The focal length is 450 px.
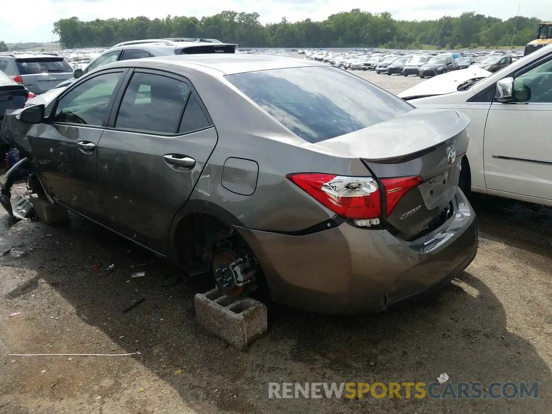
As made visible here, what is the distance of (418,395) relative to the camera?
233 cm

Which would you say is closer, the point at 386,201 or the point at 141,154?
the point at 386,201

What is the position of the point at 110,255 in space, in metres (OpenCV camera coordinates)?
(-1.52, 0.44, 4.13)

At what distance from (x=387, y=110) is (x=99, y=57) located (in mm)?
7515

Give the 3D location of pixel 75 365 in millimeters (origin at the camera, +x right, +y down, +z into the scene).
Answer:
(-1191, 941, 2670)

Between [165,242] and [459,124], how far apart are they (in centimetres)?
209

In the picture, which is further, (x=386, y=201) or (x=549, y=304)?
(x=549, y=304)

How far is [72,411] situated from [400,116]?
2665mm

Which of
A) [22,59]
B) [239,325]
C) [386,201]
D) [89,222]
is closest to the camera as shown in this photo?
[386,201]

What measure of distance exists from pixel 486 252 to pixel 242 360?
96.8 inches

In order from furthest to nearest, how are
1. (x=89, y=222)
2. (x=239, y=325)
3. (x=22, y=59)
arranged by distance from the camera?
(x=22, y=59) → (x=89, y=222) → (x=239, y=325)

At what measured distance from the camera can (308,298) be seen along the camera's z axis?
8.13 feet

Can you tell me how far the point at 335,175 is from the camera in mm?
2209

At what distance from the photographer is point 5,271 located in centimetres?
391

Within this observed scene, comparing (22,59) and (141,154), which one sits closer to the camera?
(141,154)

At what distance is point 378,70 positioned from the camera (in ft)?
139

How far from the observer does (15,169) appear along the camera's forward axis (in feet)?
15.4

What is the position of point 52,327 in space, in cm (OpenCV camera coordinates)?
(-152, 82, 306)

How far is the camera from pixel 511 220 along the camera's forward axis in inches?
183

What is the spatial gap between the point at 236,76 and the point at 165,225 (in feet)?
3.61

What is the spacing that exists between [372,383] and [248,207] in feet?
3.81

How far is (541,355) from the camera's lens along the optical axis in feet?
8.47

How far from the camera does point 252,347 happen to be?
2764mm
